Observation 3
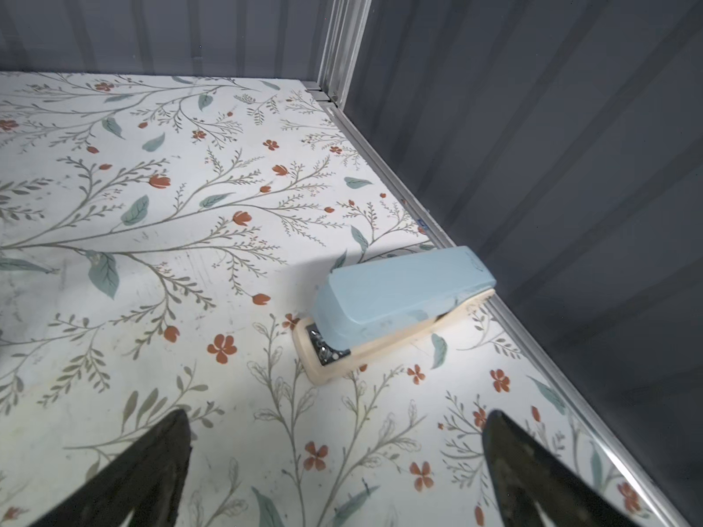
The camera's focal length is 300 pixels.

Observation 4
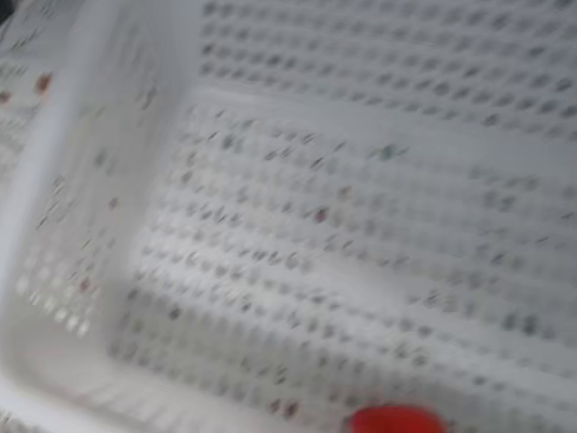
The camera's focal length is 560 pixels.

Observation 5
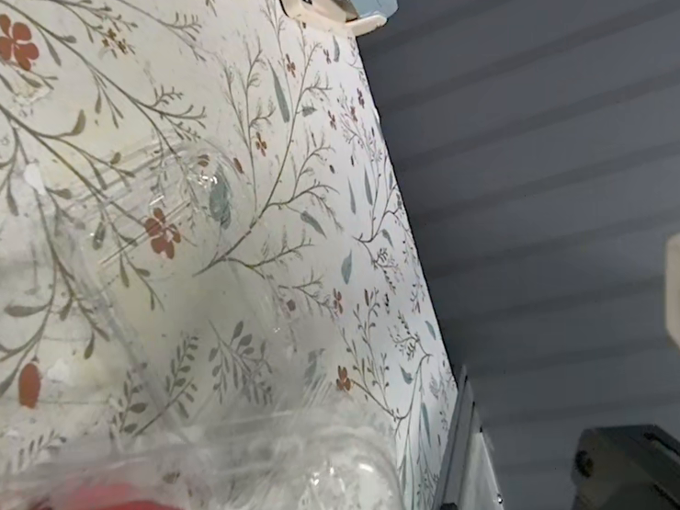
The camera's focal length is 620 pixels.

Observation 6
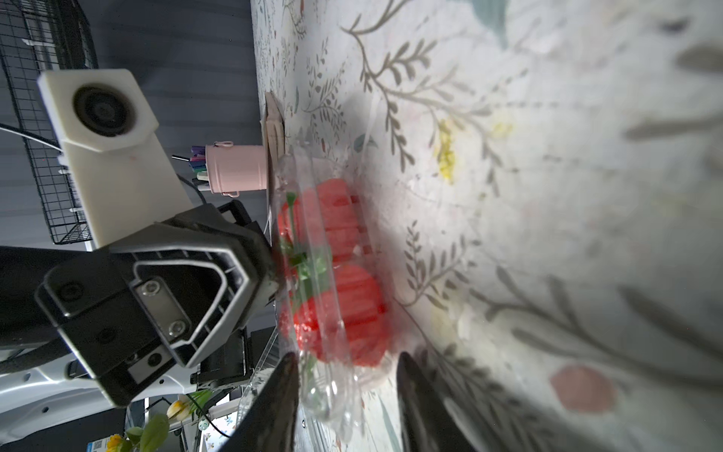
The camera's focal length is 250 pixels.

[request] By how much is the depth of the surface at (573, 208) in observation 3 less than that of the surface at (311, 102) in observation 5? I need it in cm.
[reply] 13.3 centimeters
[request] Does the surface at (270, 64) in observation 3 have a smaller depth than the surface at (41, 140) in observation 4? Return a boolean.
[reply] false
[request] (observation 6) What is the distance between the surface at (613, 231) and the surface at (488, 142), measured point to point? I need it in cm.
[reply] 2.6 centimeters
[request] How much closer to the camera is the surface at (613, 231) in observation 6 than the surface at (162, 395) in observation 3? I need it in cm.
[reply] 11.9 centimeters
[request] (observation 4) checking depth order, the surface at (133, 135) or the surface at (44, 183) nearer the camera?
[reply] the surface at (44, 183)
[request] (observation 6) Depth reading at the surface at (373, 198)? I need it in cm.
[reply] 10.9 centimeters
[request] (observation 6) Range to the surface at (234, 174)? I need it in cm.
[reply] 50.6 centimeters
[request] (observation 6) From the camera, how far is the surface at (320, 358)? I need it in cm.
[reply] 8.9 centimeters
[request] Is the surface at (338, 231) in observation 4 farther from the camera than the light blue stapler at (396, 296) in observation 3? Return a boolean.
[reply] true
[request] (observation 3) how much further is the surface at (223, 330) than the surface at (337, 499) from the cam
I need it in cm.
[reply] 3.1 centimeters
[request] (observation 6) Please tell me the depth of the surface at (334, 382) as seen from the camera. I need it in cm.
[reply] 8.6 centimeters
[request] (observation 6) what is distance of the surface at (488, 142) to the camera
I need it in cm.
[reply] 5.6 centimeters
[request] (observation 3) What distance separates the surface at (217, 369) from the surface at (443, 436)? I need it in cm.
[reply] 14.6 centimeters
